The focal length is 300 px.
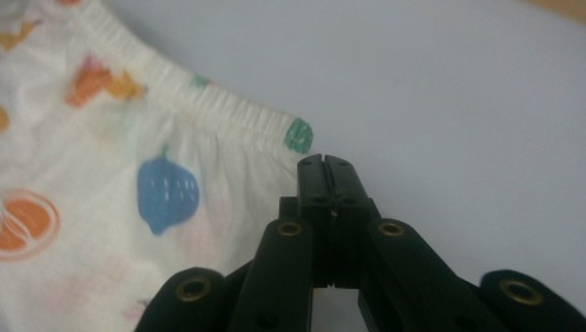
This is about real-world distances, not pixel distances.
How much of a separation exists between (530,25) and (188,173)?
0.287m

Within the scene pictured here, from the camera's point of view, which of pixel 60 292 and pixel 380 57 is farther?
pixel 380 57

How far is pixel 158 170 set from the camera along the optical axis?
5.37 inches

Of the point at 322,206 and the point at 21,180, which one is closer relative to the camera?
the point at 322,206

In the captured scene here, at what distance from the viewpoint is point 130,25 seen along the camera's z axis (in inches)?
8.94

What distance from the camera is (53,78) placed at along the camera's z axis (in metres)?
0.162

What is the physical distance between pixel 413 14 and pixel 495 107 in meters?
0.102

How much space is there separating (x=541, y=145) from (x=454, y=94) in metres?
0.061

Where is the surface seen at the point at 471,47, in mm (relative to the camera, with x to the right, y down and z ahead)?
(137, -90, 227)

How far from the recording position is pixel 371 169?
176mm

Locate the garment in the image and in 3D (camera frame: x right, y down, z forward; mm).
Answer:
(140, 158), at (-73, -3, 143)

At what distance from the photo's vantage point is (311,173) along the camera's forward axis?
0.305 ft

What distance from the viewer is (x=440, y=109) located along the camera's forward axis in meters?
0.198

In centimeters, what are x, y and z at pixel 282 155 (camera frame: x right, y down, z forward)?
(-0.4, -0.4, 13.3)

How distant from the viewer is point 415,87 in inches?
8.14

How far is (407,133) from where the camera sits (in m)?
0.188

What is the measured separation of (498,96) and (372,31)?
101 millimetres
